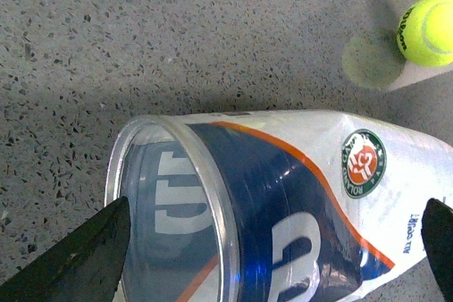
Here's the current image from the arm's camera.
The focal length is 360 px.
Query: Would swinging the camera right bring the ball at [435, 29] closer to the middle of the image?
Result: yes
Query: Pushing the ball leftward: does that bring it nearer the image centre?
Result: yes
